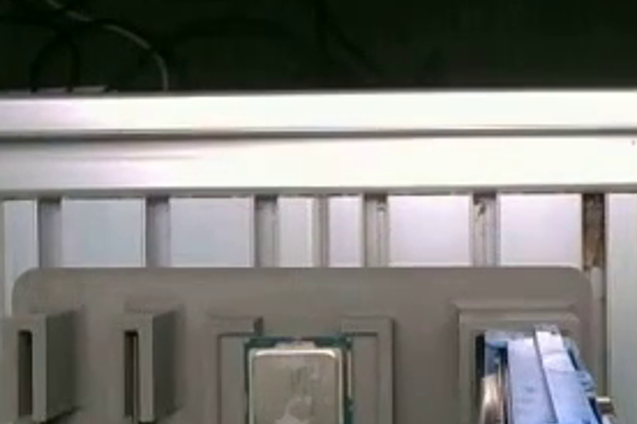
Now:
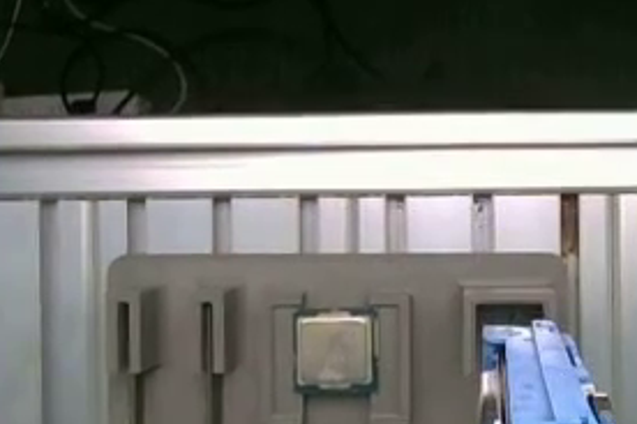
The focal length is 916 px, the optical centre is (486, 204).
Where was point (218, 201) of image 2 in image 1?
[153, 202]
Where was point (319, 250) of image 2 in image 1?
[279, 263]
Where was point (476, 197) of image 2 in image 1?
[476, 196]
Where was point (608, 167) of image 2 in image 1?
[632, 158]
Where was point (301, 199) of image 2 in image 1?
[257, 199]
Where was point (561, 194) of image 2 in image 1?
[582, 193]
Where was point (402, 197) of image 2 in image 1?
[384, 196]
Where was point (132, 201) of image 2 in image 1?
[45, 202]
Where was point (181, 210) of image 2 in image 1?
[105, 213]
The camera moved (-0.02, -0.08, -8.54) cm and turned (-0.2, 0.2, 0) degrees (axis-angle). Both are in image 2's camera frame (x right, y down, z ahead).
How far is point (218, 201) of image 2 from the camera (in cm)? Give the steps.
Match in image 1: (153, 202)
Lens distortion: small
Without the rotation = (153, 202) rotated by (0.2, -0.2, 0) degrees = (149, 199)
Disparity in x = 149 - 218 = -69 px
Pixels from centre = 149 - 486 = -337 px
Depth = (focal length * move right - pixels from centre * move ahead) / disparity = (916 * (-0.02) - (-337) * (-8.54)) / (-69) = (-18.32 - 2877.98) / (-69) = -2896.3 / (-69) = 42.0 cm
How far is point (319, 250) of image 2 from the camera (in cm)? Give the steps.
Match in image 1: (279, 263)
Lens distortion: small
Without the rotation = (279, 263) rotated by (0.2, -0.2, 0) degrees = (276, 260)
Disparity in x = 276 - 319 = -43 px
Pixels from centre = 276 - 486 = -210 px
Depth = (focal length * move right - pixels from centre * move ahead) / disparity = (916 * (-0.02) - (-210) * (-8.54)) / (-43) = (-18.32 - 1793.4) / (-43) = -1811.72 / (-43) = 42.1 cm
